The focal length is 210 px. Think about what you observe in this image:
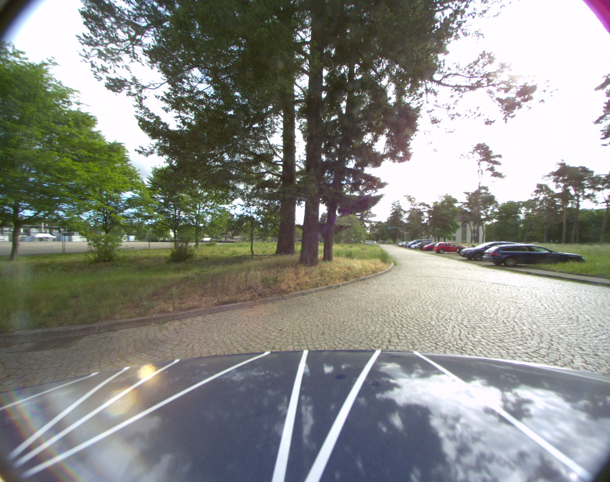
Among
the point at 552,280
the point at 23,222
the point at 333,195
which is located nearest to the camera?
the point at 333,195

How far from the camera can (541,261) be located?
1314 cm

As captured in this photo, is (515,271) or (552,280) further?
(515,271)

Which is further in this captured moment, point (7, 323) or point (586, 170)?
point (586, 170)

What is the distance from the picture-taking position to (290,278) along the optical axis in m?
7.41

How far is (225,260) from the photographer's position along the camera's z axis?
12.2m

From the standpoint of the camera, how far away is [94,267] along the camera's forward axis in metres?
10.4

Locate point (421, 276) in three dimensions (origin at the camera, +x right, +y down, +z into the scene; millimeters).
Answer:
(5580, 1601, 10330)

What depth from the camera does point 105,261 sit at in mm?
10712

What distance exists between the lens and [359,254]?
18065 millimetres

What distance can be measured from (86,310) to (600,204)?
9569cm

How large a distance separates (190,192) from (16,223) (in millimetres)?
11715

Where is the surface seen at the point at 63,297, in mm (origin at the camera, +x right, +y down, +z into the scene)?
(-5584, 1242, 4923)

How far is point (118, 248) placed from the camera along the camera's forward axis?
1152cm

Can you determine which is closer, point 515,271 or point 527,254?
point 515,271

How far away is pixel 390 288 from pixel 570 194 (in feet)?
230

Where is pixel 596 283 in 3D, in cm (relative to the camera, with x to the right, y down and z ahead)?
(1226, 168, 906)

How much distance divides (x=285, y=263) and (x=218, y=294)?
4.56 metres

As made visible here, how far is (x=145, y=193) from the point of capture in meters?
18.7

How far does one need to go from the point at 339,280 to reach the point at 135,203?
65.5 feet

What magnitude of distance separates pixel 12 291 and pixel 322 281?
28.2 ft

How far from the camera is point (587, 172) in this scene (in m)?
48.6

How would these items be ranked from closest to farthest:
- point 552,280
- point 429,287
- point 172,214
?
point 429,287
point 552,280
point 172,214
